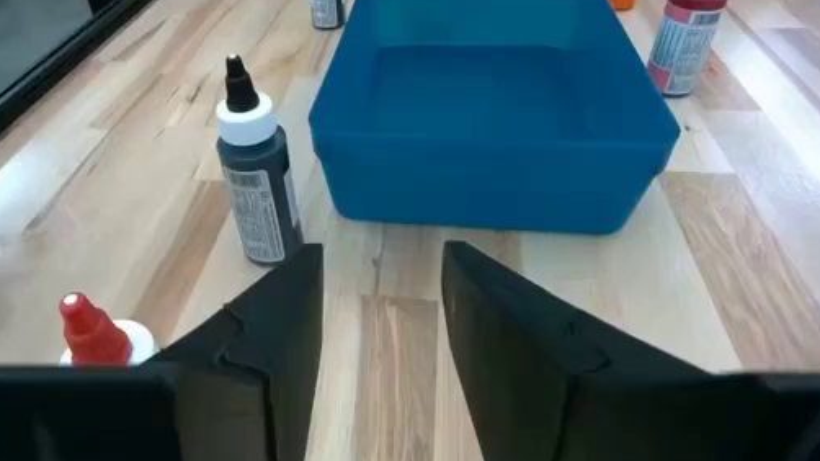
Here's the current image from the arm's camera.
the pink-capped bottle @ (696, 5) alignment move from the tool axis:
right by 9 inches, then up by 2 inches
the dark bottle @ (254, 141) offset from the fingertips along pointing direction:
6 inches
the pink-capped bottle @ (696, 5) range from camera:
14 inches
